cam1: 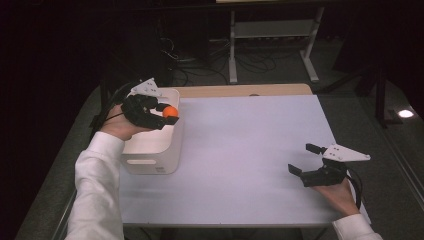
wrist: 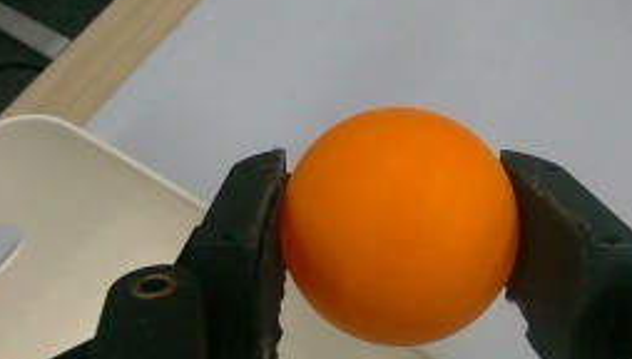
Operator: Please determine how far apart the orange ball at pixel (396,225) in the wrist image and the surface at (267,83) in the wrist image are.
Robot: 34.2cm
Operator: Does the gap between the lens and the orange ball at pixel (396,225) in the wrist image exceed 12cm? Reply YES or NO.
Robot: NO
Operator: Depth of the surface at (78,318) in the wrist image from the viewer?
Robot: 31.2cm
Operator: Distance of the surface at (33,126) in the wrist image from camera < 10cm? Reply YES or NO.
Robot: NO
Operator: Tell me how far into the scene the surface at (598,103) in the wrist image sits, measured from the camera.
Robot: 34.0cm
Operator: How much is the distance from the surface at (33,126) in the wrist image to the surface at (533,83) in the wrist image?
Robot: 29.7cm
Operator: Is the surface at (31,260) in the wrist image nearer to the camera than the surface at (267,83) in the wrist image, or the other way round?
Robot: the surface at (31,260) in the wrist image
